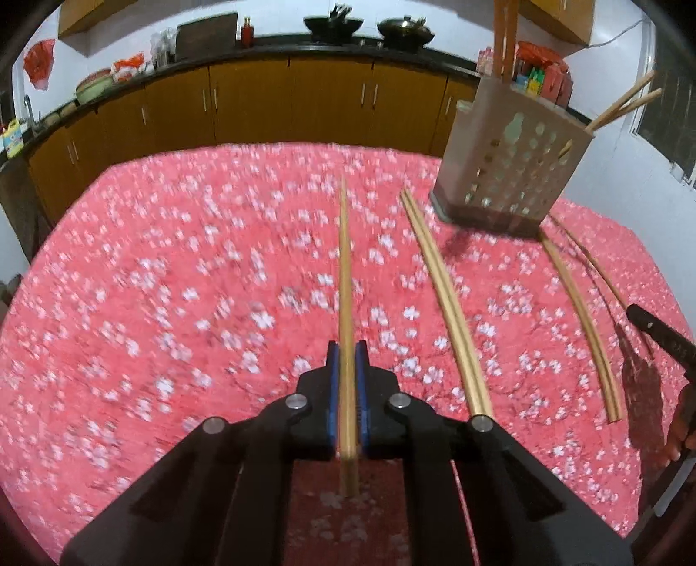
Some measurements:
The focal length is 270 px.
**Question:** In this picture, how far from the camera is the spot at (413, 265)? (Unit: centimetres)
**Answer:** Somewhere near 19.3 centimetres.

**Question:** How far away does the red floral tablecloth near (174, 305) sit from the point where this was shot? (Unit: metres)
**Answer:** That's 0.149 metres.

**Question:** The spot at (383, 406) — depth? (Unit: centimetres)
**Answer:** It's roughly 7.8 centimetres from the lens.

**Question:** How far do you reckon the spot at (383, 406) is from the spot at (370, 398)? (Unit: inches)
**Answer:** Somewhere around 0.2 inches.

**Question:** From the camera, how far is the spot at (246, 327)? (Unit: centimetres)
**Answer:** The spot at (246, 327) sits about 14.7 centimetres away.

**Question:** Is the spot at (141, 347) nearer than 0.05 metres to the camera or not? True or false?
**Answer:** false

